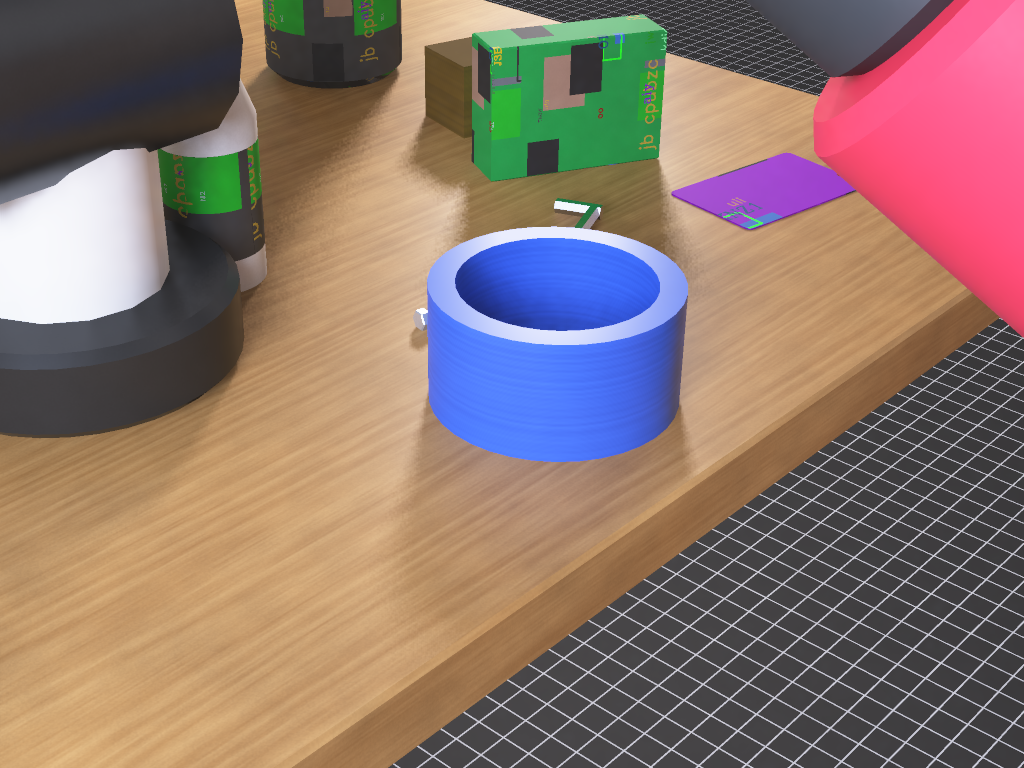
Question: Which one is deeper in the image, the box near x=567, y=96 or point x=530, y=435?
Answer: the box near x=567, y=96

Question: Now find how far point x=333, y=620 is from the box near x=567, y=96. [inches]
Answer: about 14.5 in

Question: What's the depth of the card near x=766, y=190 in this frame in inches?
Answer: about 30.8 in

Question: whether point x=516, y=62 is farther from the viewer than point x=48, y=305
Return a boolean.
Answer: true

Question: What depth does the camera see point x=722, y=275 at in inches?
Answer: about 27.7 in

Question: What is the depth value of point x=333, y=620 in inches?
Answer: about 19.4 in

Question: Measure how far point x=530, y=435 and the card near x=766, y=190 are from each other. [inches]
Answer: about 10.7 in

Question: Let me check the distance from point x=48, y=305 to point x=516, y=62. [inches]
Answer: about 11.0 in

